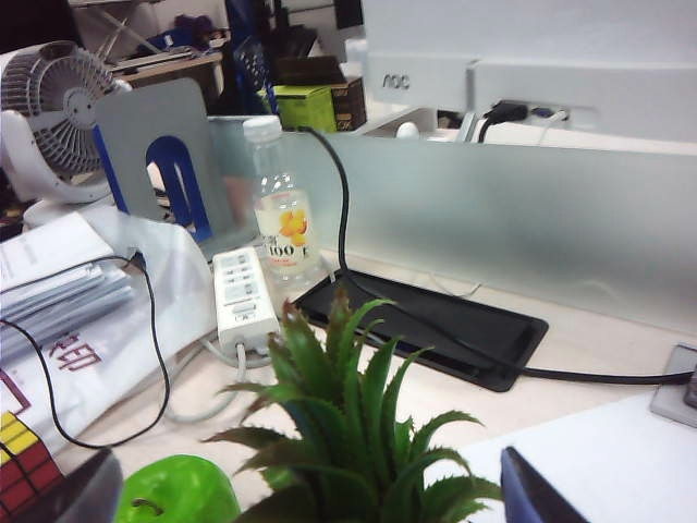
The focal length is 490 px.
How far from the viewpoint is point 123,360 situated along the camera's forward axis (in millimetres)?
474

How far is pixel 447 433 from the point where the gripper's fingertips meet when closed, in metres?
0.317

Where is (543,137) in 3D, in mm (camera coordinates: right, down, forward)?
(225, -145, 592)

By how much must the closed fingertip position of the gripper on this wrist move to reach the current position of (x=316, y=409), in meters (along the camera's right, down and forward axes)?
(-0.001, 0.002, 0.034)

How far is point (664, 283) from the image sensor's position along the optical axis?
17.61 inches

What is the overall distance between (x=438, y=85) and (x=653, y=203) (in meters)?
0.369

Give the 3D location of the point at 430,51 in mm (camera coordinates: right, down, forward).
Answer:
(106, -291, 694)

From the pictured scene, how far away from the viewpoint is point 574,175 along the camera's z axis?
0.453 m

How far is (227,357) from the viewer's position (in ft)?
1.622

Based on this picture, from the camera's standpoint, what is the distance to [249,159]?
27.82 inches

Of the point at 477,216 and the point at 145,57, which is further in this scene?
the point at 145,57

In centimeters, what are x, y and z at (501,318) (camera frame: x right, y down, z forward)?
(14.7, 5.9, 49.8)

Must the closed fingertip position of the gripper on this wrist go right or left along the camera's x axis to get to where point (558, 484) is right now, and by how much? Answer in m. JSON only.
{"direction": "right", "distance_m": 0.146}

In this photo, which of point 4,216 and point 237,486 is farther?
point 4,216

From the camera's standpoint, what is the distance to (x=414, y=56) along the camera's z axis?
0.721m

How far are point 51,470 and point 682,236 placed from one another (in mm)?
533

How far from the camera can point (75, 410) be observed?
438 mm

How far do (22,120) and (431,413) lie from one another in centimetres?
68.0

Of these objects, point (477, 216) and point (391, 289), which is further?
point (391, 289)

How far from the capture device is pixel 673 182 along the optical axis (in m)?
0.405

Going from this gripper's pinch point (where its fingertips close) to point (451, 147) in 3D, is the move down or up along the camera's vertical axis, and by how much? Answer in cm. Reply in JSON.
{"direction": "up", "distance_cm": 15.3}

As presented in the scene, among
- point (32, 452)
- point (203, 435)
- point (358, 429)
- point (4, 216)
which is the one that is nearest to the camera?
point (358, 429)

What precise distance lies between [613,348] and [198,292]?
0.415 m

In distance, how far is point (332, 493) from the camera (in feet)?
0.424

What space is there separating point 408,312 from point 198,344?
0.223 m

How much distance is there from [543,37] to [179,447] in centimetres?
56.0

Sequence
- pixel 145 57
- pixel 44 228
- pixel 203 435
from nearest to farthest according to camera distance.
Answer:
1. pixel 203 435
2. pixel 44 228
3. pixel 145 57
